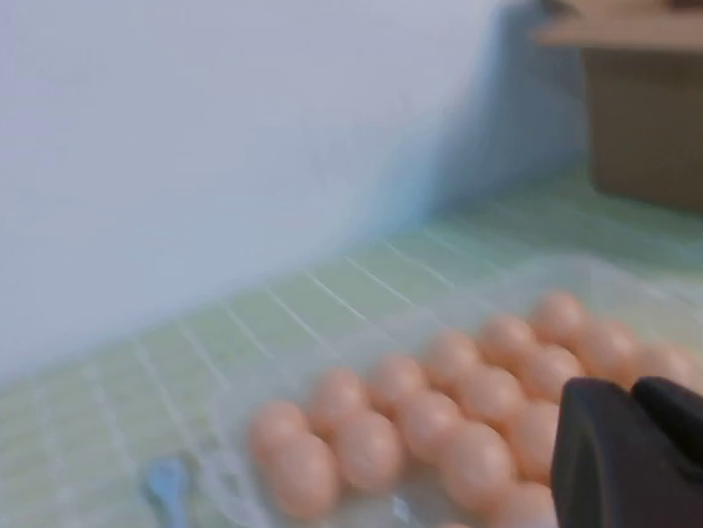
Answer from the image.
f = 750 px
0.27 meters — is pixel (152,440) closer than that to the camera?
No

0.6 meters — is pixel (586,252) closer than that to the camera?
No

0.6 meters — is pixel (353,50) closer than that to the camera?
No

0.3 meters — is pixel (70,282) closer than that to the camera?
No

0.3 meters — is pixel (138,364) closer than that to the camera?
No

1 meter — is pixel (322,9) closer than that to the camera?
Yes

